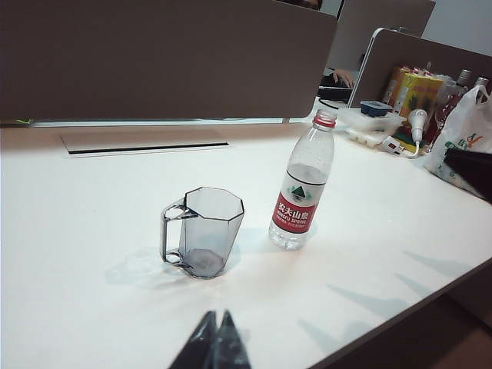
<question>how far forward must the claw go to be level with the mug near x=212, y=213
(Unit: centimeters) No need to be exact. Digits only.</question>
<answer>34</answer>
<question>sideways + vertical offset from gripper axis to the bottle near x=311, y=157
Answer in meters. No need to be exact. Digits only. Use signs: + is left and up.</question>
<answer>-0.09, -0.13</answer>
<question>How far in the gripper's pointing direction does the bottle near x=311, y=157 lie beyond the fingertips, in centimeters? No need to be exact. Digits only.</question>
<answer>39</answer>
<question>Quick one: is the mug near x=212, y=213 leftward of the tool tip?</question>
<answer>yes</answer>
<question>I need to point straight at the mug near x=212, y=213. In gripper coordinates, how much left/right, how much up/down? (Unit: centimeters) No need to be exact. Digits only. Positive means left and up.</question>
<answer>5, -19</answer>
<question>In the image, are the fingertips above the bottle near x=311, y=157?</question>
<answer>no</answer>
